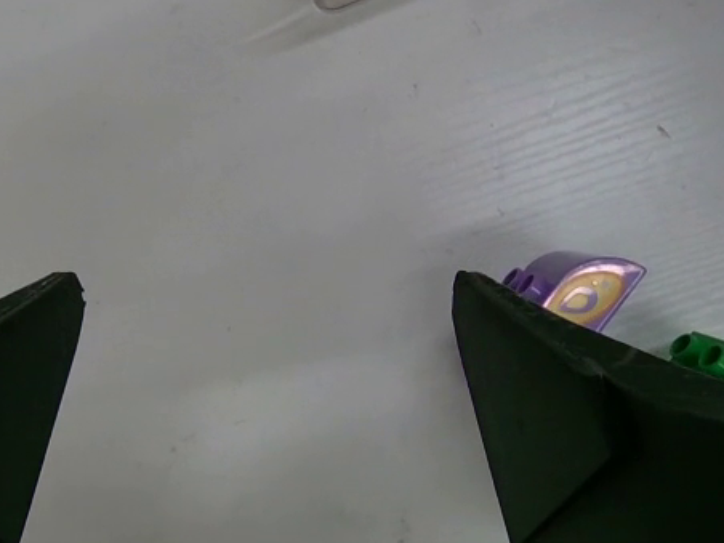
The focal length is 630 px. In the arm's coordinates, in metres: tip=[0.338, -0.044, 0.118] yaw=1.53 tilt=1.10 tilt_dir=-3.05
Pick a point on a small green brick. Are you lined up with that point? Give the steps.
Small green brick: pixel (703, 353)
Going straight down, the gripper lands at: (338, 307)
Gap right in the image: about 0.120 m
Gap up in the image: about -0.017 m
Image right, in the arm's axes = (cos(yaw), sin(yaw)) = (cos(1.53), sin(1.53)) = (0.041, 0.999)
Image up, in the arm's axes = (-sin(yaw), cos(yaw)) = (-0.999, 0.041)
Move = gap right * image right + gap up * image up = 0.120 * (0.041, 0.999) + (-0.017) * (-0.999, 0.041) = (0.022, 0.119) m
Target = tip + move = (0.338, -0.044) + (0.022, 0.119) = (0.360, 0.075) m
Distance to move = sqrt(0.022^2 + 0.119^2) = 0.121 m
Lined up (within 0.02 m)? 0.121 >= 0.02, so no
